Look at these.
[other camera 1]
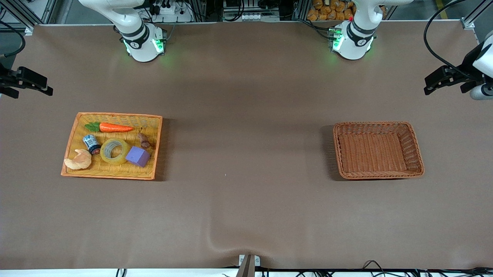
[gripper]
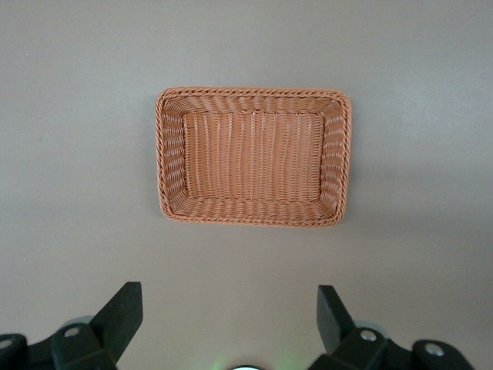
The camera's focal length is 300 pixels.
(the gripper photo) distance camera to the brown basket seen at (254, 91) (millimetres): 514
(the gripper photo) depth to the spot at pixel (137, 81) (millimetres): 580
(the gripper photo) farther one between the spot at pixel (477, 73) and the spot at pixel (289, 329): spot at pixel (289, 329)
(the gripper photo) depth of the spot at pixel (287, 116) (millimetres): 571
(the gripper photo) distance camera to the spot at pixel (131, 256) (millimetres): 645
